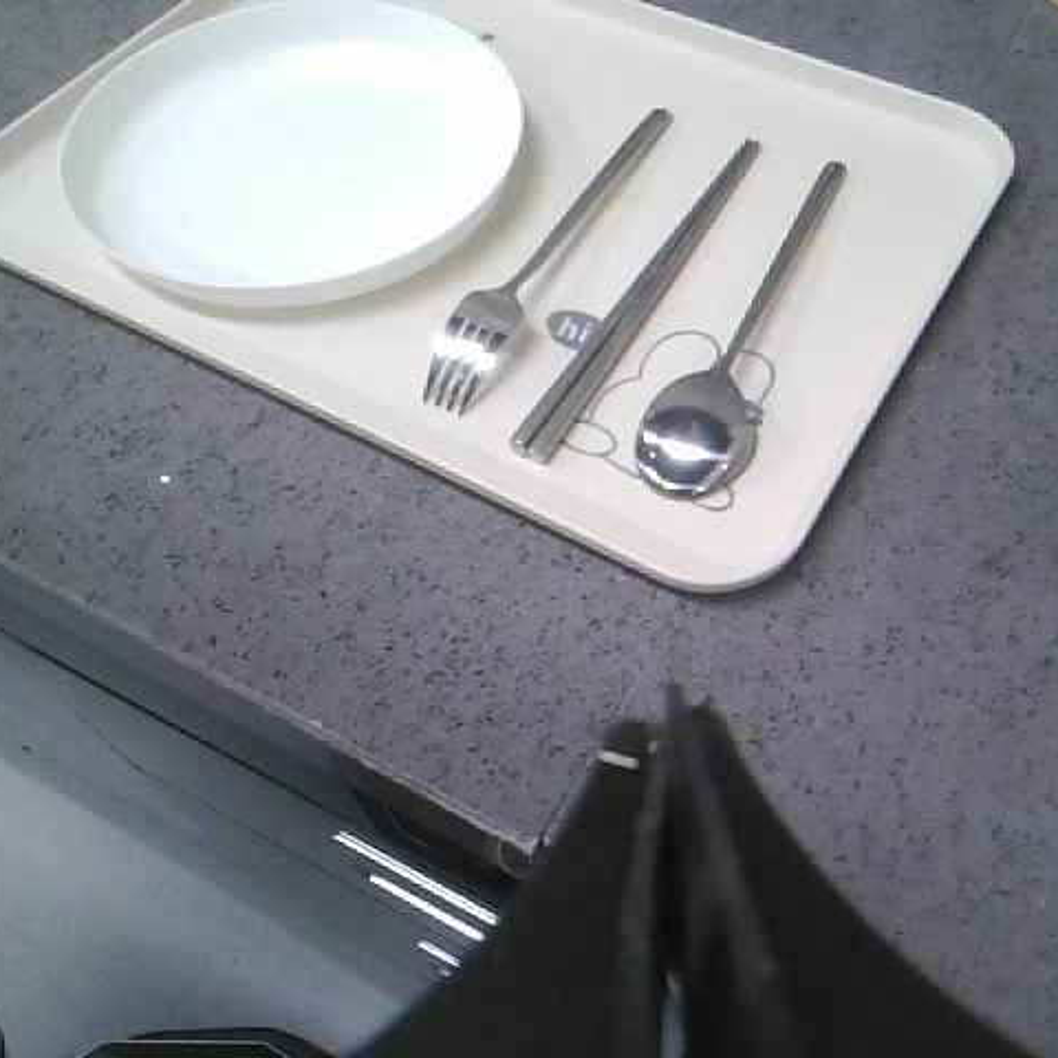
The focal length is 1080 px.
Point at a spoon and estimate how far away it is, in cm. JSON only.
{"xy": [697, 430], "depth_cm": 37.6}
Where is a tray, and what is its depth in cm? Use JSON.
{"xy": [596, 65], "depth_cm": 49.4}
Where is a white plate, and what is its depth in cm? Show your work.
Pixel: (292, 153)
Endpoints: (60, 153), (514, 153)
Size in pixels = 514 - 60 = 454 px
Physical size ~ 18.2 cm
Distance = focal length * physical size / size in pixels = 1080 * 18.2 / 454 = 43.3 cm
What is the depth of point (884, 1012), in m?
0.06
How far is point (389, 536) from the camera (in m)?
0.36
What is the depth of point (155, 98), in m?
0.47
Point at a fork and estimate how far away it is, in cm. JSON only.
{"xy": [488, 318], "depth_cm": 38.7}
